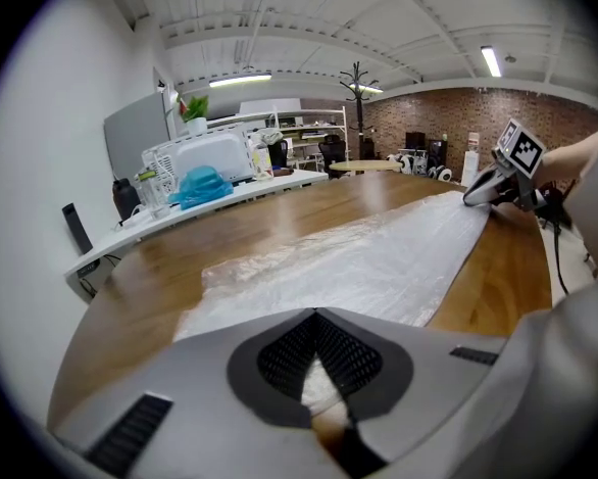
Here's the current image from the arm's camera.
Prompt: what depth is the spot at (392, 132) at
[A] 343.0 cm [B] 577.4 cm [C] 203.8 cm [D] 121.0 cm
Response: [A]

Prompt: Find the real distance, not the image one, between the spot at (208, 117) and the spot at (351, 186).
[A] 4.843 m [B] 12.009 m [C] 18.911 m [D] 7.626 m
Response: [A]

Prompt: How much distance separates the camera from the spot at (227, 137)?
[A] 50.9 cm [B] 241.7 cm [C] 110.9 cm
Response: [A]

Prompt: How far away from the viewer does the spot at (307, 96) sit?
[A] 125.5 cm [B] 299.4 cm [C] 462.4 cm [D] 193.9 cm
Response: [B]

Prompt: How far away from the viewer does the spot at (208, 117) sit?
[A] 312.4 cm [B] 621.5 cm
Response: [A]

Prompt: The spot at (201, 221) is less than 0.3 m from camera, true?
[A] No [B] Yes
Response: [A]

